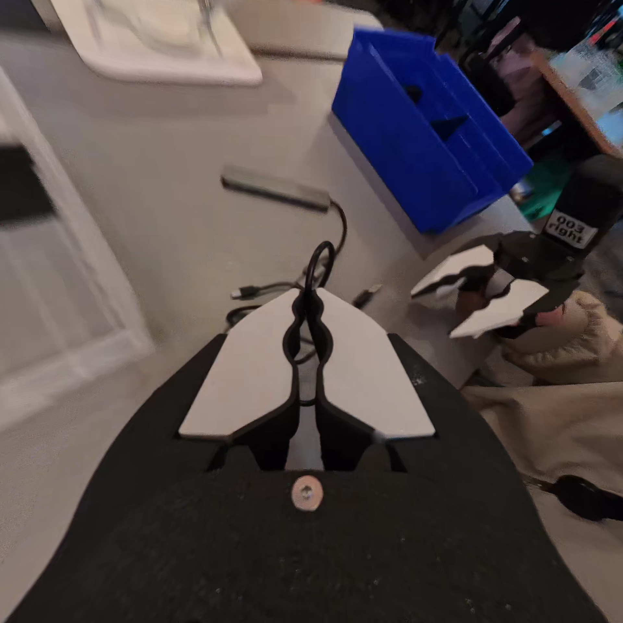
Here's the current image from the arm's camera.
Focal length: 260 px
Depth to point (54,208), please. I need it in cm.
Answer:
roughly 22.1 cm
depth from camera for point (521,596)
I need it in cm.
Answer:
roughly 3.8 cm
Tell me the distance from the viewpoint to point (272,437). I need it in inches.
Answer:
roughly 2.7 in
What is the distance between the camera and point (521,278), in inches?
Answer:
roughly 10.3 in
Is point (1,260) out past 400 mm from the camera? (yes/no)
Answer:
no
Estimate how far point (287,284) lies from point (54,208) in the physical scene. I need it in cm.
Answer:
roughly 21.1 cm
